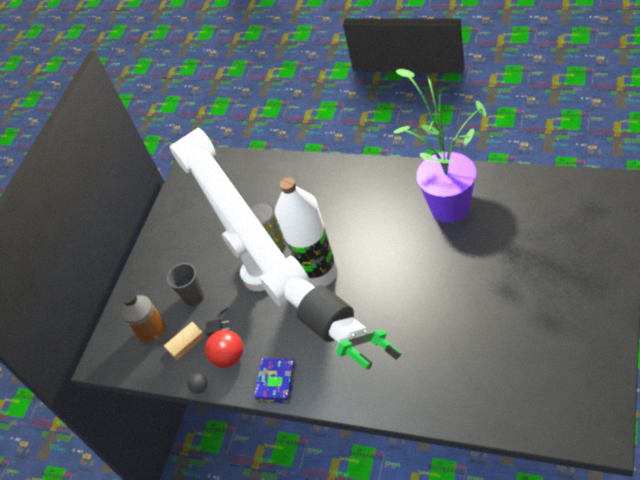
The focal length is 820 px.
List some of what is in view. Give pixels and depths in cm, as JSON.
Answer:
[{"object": "bottle", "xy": [143, 318], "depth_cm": 175.8}, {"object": "box", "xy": [184, 341], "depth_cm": 179.7}]

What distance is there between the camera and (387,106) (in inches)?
131.12

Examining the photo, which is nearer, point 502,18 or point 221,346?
point 221,346

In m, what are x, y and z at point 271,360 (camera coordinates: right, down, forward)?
(-0.102, 0.253, 1.716)

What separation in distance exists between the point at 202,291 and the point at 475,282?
61.6 cm

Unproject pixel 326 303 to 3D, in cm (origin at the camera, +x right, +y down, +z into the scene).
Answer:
(1.1, 10.9, 139.8)

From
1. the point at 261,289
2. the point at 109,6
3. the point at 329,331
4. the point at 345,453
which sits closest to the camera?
the point at 329,331

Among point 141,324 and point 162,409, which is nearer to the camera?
point 141,324

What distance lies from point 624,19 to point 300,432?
216.0 cm

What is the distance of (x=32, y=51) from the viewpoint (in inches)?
160.43

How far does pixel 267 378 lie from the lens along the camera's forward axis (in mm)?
1691

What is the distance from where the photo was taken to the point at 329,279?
1829 millimetres

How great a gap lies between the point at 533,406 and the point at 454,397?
15.1 cm

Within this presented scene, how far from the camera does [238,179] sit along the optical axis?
2095 millimetres

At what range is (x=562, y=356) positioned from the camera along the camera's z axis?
1.619m

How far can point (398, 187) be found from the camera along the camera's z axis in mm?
1970

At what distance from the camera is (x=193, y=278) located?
5.941ft

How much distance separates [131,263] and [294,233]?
0.518 m
